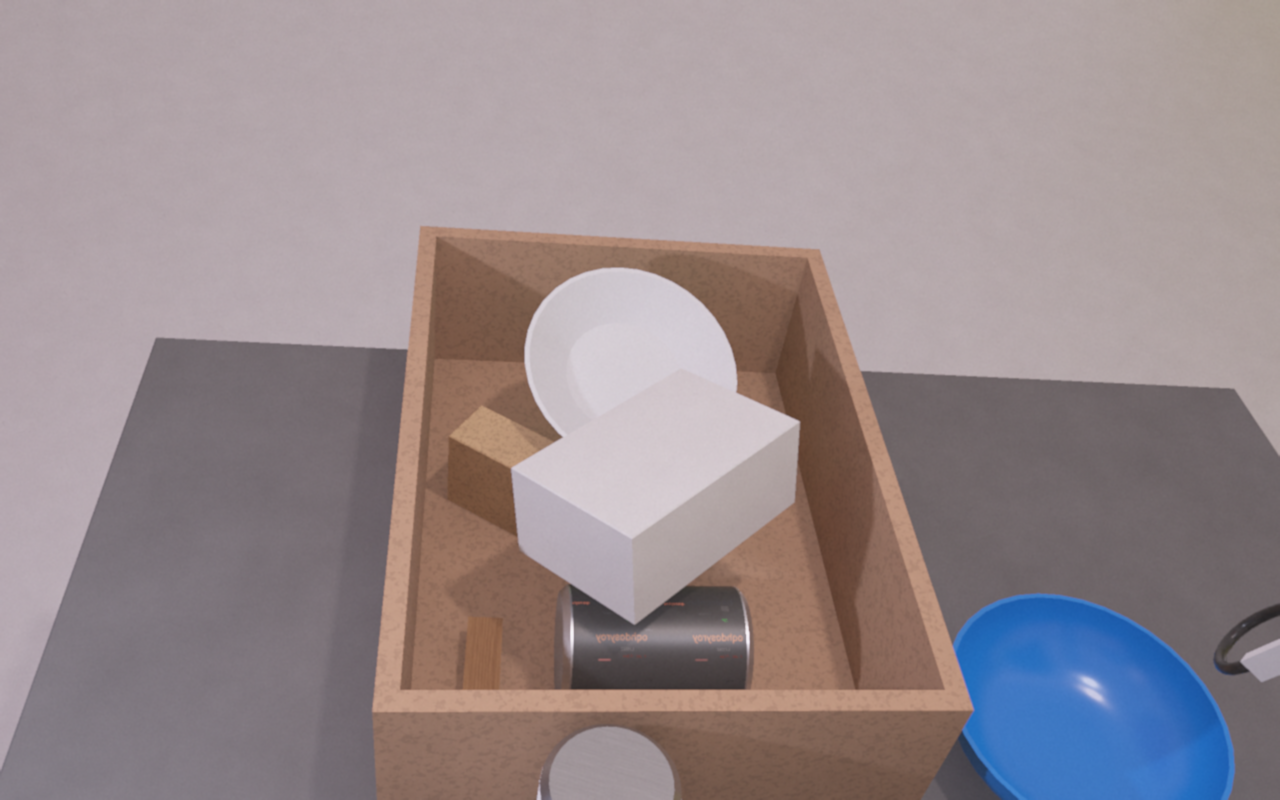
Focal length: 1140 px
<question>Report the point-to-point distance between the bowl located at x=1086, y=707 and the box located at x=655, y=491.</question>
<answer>About 33.6 cm</answer>
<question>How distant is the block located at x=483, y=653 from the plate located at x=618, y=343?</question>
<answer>About 23.3 cm</answer>
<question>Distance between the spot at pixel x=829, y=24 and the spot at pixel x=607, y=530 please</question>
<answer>About 265.8 cm</answer>
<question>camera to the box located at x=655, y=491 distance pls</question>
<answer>About 61.9 cm</answer>
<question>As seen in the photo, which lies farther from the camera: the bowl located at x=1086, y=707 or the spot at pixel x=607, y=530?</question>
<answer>The bowl located at x=1086, y=707</answer>
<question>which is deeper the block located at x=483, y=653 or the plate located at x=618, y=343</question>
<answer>The plate</answer>
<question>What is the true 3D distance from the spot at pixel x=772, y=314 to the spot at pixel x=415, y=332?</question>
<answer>About 29.5 cm</answer>
